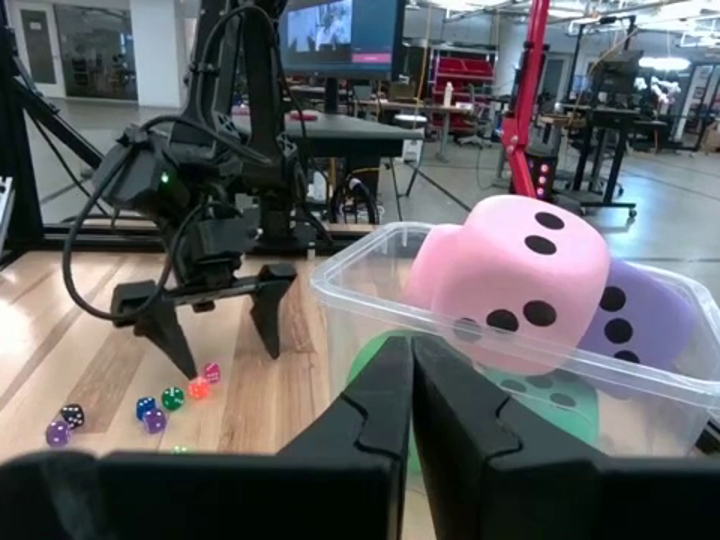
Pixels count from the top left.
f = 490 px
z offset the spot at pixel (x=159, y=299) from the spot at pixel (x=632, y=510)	401 millimetres.
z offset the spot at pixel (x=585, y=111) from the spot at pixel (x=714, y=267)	591 millimetres.
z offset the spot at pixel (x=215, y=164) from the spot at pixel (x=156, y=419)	101 millimetres.
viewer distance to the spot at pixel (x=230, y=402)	429 millimetres.
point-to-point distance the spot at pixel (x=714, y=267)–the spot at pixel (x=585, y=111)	1561 millimetres.
